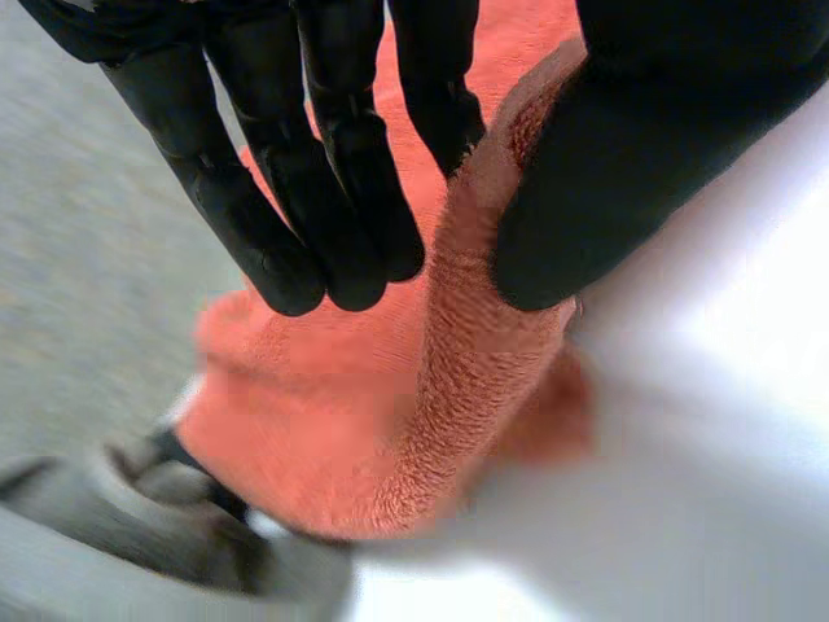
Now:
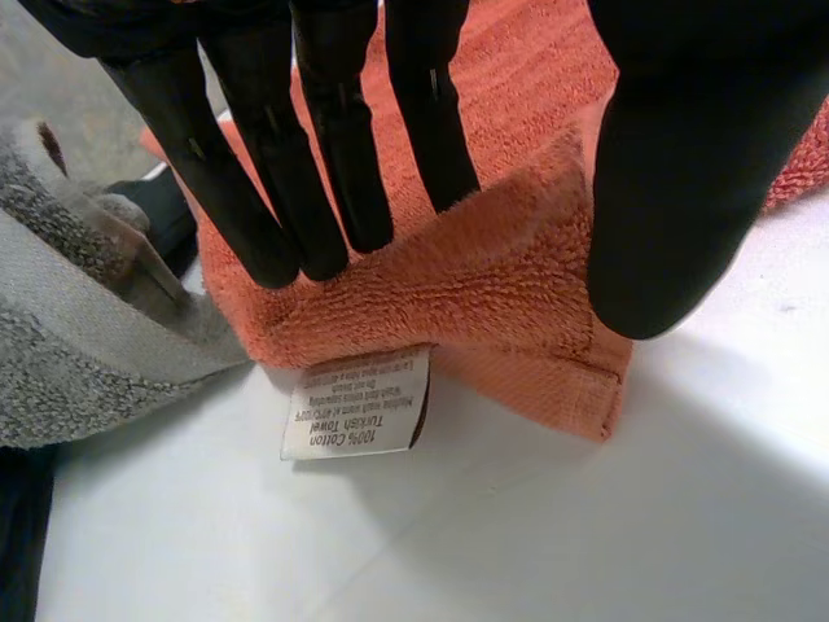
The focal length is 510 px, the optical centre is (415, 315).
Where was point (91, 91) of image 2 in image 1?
[117, 345]
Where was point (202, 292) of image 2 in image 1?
[276, 530]
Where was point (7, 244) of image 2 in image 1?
[106, 586]
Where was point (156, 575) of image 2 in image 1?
out of view
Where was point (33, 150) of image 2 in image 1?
[111, 482]
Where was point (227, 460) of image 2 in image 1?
out of view
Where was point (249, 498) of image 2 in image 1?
out of view
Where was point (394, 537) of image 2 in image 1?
out of view
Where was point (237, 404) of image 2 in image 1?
out of view
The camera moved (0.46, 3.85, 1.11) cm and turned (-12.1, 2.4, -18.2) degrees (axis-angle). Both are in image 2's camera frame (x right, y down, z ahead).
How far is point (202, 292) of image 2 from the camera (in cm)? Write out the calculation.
In image 1: (276, 530)
Lens distortion: small
Without the rotation = (276, 530) rotated by (12.1, -2.4, 18.2) degrees = (220, 362)
Parallax in y = 362 - 292 = 70 px
Pixels from centre = 362 - 315 = 47 px
Depth = (focal length · move down - pixels from centre · move ahead) / parallax = (510 · 3.85 - 47 · 1.11) / 70 = (1963.5 - 52.17) / 70 = 1911.33 / 70 = 27.3 cm
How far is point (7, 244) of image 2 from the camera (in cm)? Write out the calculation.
In image 1: (106, 586)
Lens distortion: small
Without the rotation = (106, 586) rotated by (12.1, -2.4, 18.2) degrees = (47, 362)
Parallax in y = 362 - 244 = 118 px
Pixels from centre = 362 - 315 = 47 px
Depth = (focal length · move down - pixels from centre · move ahead) / parallax = (510 · 3.85 - 47 · 1.11) / 118 = (1963.5 - 52.17) / 118 = 1911.33 / 118 = 16.2 cm
